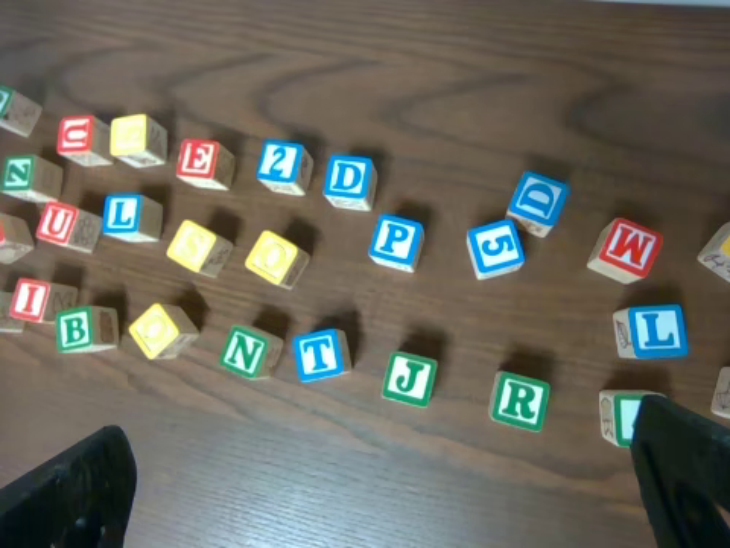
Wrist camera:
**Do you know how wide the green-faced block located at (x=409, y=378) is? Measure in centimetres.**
~3.0 centimetres

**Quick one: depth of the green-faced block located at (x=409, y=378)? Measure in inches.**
~12.3 inches

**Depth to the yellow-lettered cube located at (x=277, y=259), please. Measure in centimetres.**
~34.2 centimetres

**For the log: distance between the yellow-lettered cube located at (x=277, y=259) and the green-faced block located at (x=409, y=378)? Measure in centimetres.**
~12.0 centimetres

